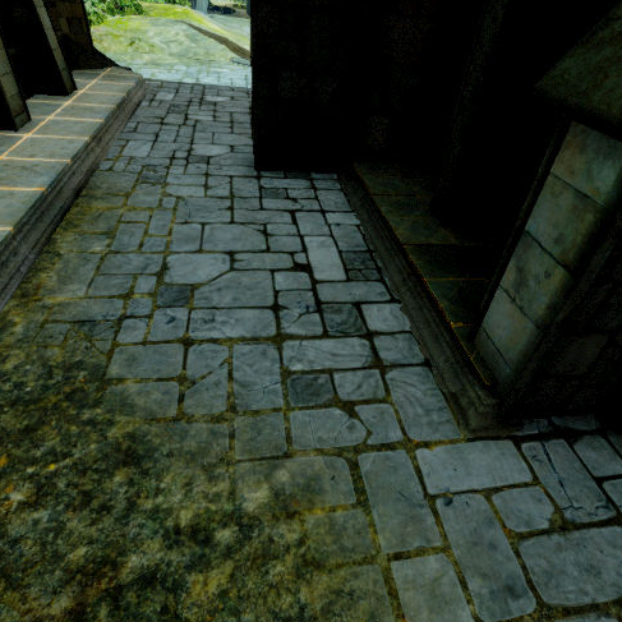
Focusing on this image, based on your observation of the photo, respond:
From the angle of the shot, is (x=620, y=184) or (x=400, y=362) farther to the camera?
(x=400, y=362)

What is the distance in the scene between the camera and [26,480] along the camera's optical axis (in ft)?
9.35

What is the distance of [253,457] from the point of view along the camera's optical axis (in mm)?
3084

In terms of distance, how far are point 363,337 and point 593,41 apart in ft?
9.40

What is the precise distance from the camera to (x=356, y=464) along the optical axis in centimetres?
310

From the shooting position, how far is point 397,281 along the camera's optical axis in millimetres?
5099

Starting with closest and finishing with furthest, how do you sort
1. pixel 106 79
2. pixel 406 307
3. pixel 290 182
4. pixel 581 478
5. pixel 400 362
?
pixel 581 478
pixel 400 362
pixel 406 307
pixel 290 182
pixel 106 79

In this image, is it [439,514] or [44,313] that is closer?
[439,514]

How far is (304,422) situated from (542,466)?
1.97m

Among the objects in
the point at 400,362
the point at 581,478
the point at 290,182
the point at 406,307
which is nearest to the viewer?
the point at 581,478

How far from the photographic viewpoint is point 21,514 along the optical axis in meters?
2.67

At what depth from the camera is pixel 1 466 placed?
2916 millimetres

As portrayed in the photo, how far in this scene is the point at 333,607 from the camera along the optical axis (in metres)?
2.33

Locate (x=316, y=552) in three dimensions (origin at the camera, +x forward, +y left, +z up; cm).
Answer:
(257, -4, -157)

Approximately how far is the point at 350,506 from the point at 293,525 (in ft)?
1.40

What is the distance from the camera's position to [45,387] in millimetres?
3495

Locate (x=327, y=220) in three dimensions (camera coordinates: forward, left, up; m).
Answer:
(6.40, -0.27, 1.39)

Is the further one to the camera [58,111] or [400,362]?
[58,111]

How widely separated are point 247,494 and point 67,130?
768cm

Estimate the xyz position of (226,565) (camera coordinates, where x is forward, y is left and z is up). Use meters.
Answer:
(2.49, 0.52, -1.59)

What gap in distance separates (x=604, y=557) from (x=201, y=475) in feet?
9.44

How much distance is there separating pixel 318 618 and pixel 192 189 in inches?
246

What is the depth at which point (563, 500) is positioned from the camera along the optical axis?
2.95 metres
